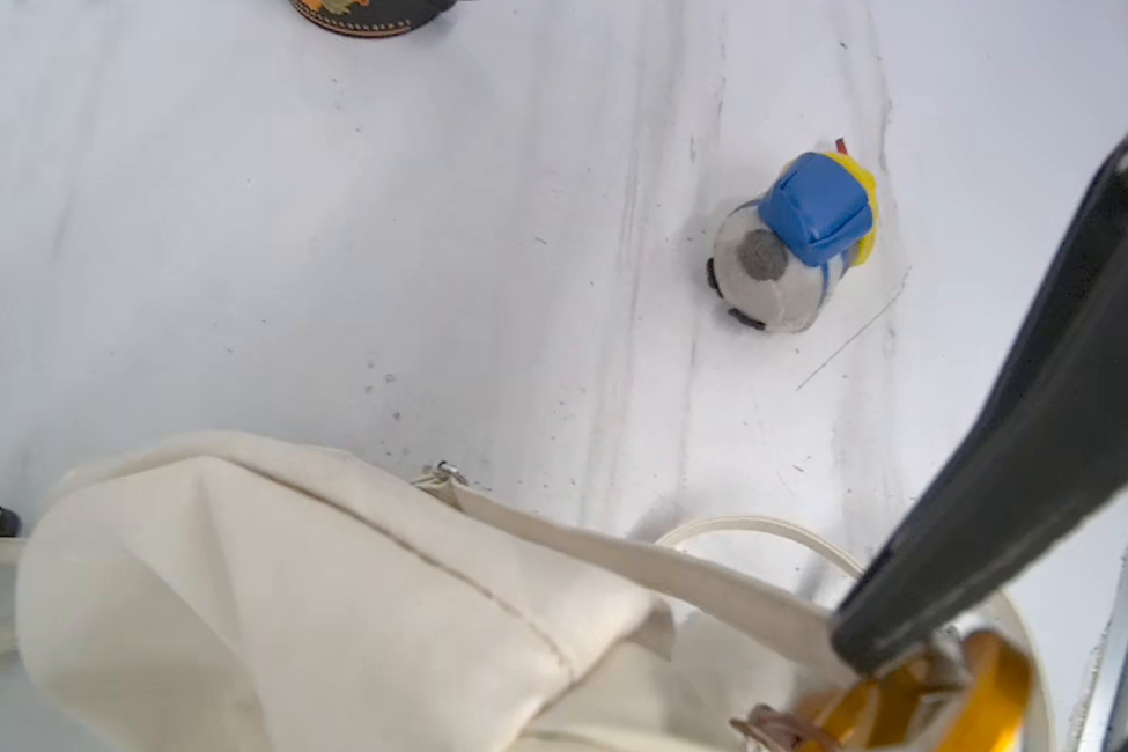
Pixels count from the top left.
The real-world width of the plush toy near (x=790, y=243) is close to 2 inches.
Seen from the camera, the plush toy near (x=790, y=243) lies at a depth of 13 inches.
